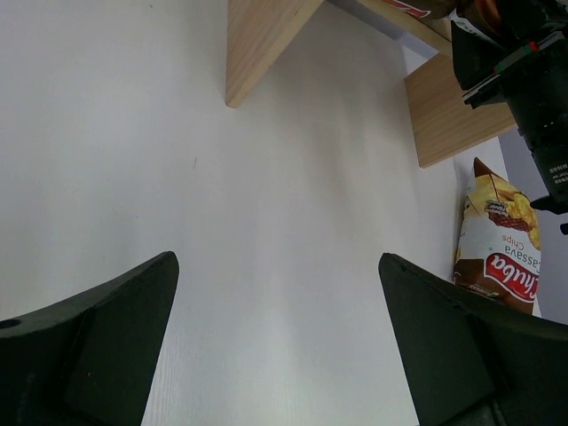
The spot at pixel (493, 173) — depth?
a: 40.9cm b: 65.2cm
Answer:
b
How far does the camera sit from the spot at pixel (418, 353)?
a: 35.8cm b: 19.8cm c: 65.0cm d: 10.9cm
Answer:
d
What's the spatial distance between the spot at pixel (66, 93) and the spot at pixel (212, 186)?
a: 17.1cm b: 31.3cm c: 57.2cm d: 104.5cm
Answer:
a
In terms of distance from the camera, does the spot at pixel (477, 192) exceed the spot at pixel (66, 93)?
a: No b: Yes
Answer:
b
